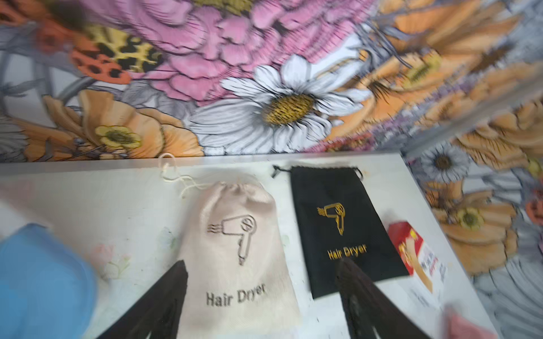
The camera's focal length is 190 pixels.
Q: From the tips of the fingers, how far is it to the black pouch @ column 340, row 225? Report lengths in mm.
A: 391 mm
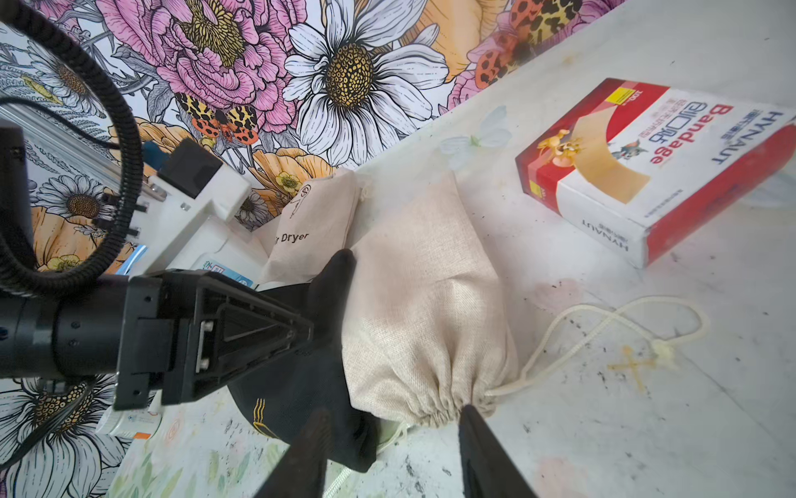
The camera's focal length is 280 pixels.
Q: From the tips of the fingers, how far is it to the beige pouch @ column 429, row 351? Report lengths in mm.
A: 91 mm
